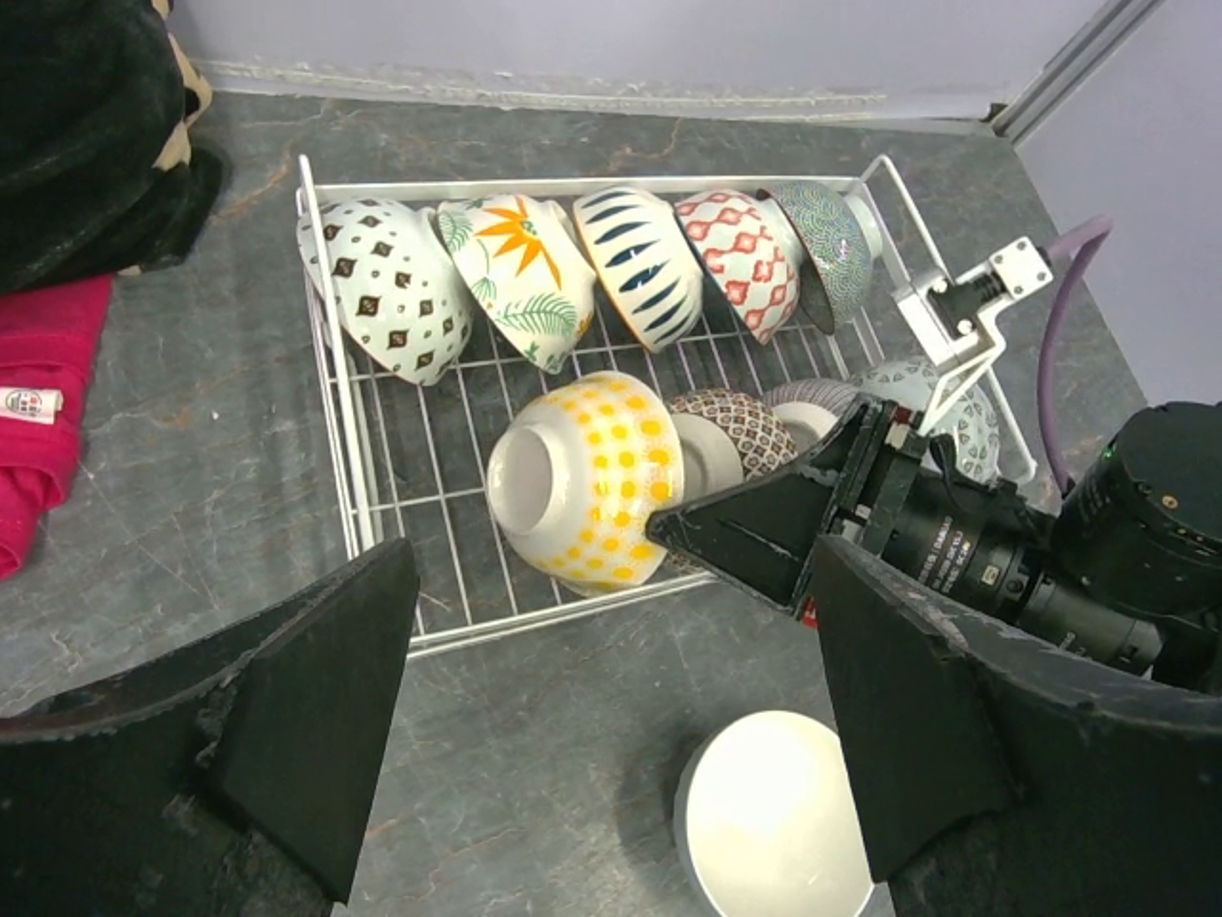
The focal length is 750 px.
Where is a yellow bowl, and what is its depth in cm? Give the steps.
Pixel: (583, 467)
Edges: (548, 393), (635, 585)
Apparent size = sqrt((635 - 548)^2 + (585 - 393)^2) = 211 px
Physical size ≈ 10.6 cm
Distance from the camera = focal length * physical size / apparent size = 750 * 10.6 / 211 = 37.7 cm
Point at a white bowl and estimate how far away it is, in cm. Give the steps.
Pixel: (646, 266)
Edges: (609, 189), (681, 337)
Apparent size = sqrt((681 - 609)^2 + (337 - 189)^2) = 165 px
Physical size ≈ 10.0 cm
Distance from the camera = focal length * physical size / apparent size = 750 * 10.0 / 165 = 45.5 cm
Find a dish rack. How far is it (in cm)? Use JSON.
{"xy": [409, 447], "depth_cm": 48.6}
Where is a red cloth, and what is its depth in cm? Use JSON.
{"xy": [48, 325], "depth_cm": 43.2}
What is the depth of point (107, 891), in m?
0.06
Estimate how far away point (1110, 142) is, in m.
0.78
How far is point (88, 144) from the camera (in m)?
0.38
